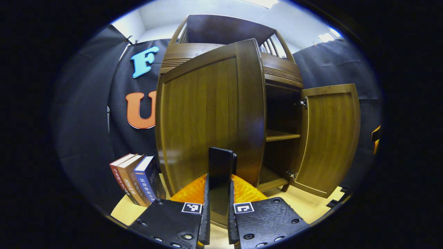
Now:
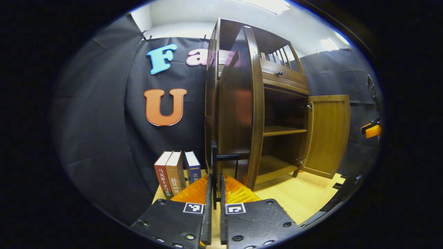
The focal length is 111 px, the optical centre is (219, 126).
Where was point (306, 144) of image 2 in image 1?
[300, 154]
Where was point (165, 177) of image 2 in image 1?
[120, 177]
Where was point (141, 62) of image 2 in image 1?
[125, 66]
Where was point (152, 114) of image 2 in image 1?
[133, 117]
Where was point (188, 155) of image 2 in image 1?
[146, 159]
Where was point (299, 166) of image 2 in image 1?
[290, 180]
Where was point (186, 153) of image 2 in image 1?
[146, 157]
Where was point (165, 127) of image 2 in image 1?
[144, 130]
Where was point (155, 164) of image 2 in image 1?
[111, 164]
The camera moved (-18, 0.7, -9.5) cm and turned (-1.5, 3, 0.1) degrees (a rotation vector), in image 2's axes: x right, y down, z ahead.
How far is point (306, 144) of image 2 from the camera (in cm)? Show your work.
Same point in image 1: (300, 154)
Lens distortion: too large to triangulate
Estimated depth ≈ 49.8 cm
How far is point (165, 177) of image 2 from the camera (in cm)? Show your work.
Same point in image 1: (120, 177)
Lens distortion: too large to triangulate
Estimated depth ≈ 31.0 cm
